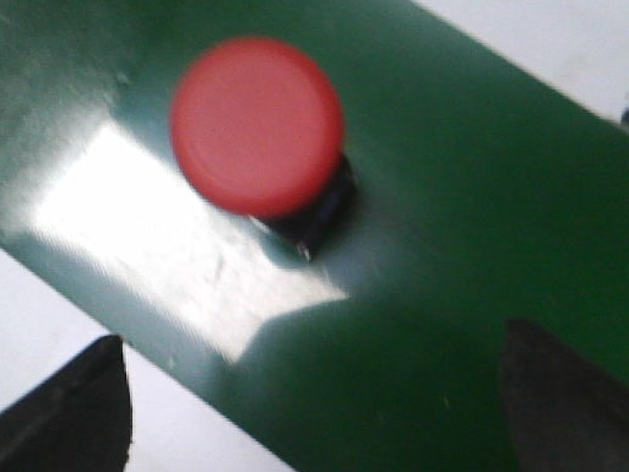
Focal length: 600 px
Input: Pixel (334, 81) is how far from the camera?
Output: 8.0 in
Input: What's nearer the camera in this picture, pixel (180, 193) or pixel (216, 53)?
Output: pixel (216, 53)
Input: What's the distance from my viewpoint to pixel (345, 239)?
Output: 7.8 in
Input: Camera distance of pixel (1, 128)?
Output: 8.1 in
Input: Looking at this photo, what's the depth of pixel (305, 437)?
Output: 7.6 in
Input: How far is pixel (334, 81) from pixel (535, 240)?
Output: 3.3 in
